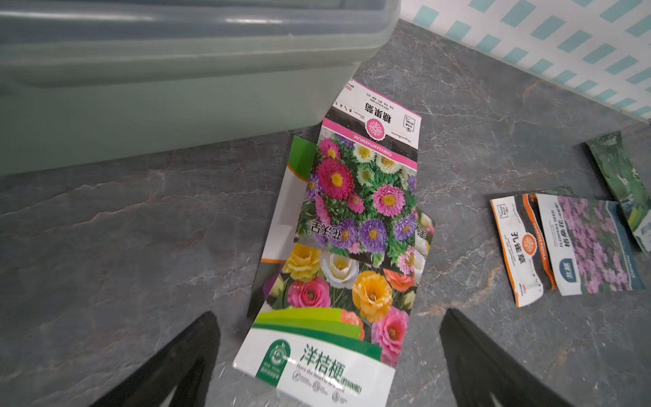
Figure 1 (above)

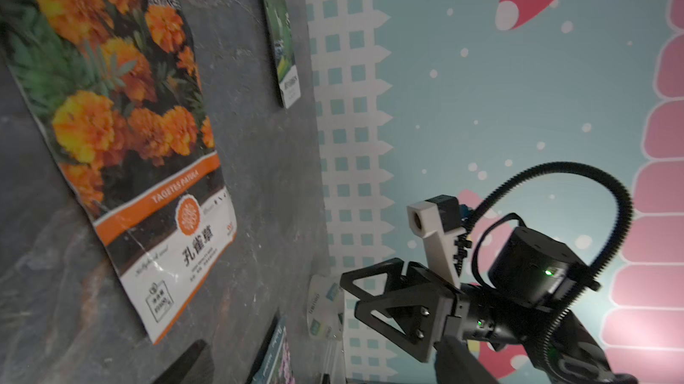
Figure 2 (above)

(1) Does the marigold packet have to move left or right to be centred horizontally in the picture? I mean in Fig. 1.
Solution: left
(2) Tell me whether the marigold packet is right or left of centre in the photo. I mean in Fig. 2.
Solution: left
